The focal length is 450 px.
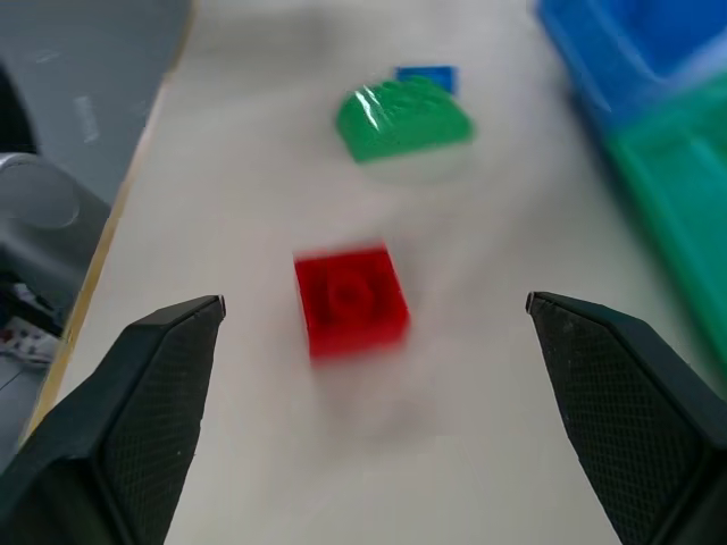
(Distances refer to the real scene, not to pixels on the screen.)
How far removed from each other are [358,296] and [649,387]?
0.094m

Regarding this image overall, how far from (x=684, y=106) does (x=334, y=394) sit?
16.8cm

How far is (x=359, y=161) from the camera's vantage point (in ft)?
0.694

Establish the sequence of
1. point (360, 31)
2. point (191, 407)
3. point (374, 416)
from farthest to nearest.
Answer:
1. point (360, 31)
2. point (374, 416)
3. point (191, 407)

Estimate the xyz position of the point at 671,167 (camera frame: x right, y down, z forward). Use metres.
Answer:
(0.118, -0.039, 0.166)

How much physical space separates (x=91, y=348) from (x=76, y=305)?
0.052 ft

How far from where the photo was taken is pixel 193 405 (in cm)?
8.2

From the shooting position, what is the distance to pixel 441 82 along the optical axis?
0.234 meters

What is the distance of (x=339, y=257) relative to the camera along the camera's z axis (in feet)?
0.502

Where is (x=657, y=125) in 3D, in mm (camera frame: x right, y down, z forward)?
(117, -57, 173)

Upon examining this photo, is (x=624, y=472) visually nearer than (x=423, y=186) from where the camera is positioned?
Yes

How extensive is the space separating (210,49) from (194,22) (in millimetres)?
31

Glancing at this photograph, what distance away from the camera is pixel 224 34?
264 mm

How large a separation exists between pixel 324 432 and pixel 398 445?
24 millimetres

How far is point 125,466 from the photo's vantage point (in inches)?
2.30

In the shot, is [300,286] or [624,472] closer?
[624,472]

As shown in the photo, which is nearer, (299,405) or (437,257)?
(299,405)

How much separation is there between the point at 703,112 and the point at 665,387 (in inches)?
6.14

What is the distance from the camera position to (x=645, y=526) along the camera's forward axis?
64 millimetres

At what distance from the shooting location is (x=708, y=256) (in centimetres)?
14.8

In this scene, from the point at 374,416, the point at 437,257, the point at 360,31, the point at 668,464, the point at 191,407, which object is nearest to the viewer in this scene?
the point at 668,464

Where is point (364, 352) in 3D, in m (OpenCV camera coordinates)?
(0.002, 0.029, 0.157)

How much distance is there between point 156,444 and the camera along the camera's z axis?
0.217 ft
